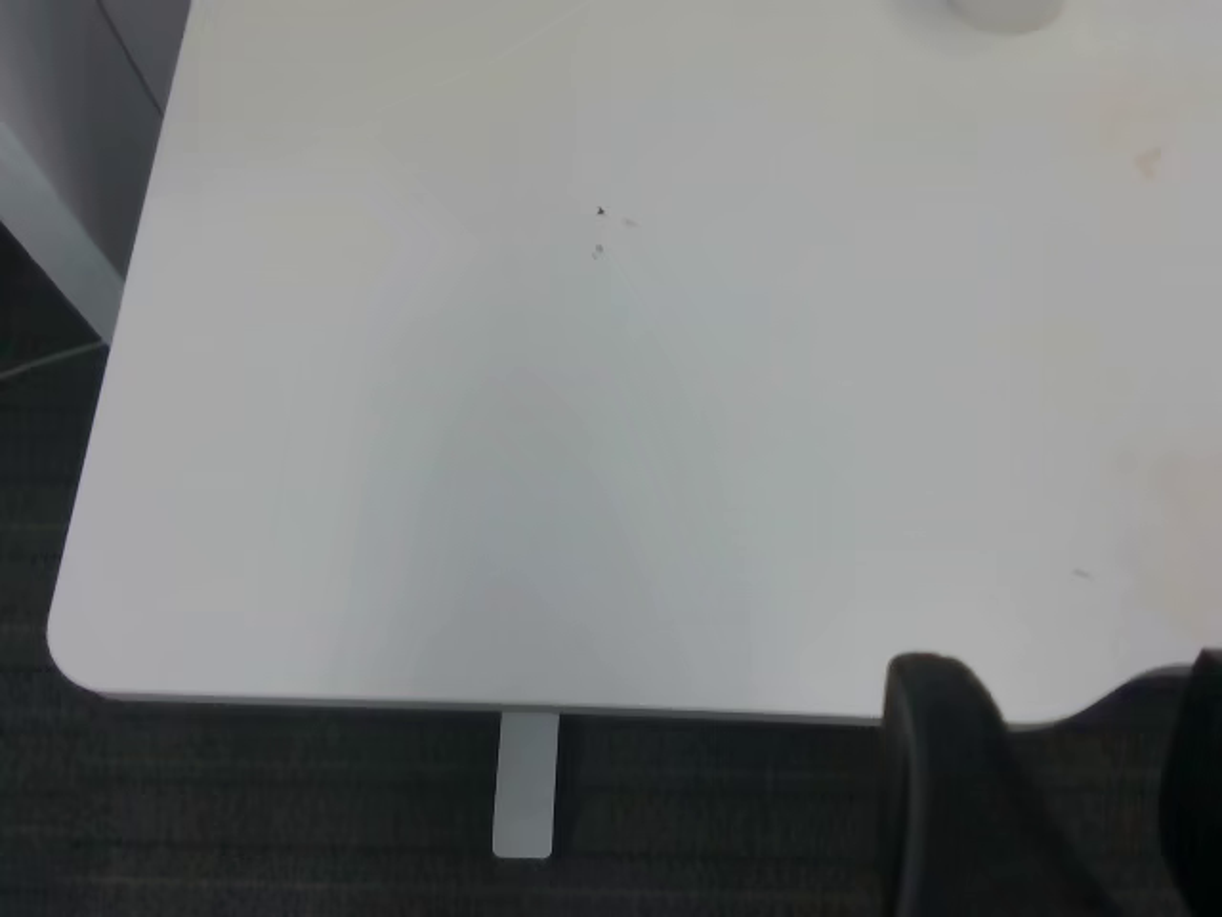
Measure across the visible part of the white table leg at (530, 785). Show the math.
True span ~ 6.3 cm
Opposite edges: (497, 784), (554, 787)
Span in the image = sqrt((554 - 497)**2 + (787 - 784)**2) = 57 px
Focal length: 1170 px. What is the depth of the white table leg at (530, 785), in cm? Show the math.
Distance = focal length * true span / span in the image = 1170 * 6.3 / 57 = 129.3 cm
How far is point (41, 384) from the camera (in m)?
1.522
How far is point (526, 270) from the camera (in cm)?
55.0
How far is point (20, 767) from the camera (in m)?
1.336
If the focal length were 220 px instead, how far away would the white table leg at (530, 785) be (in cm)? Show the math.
Distance = focal length * true span / span in the image = 220 * 6.3 / 57 = 24.3 cm
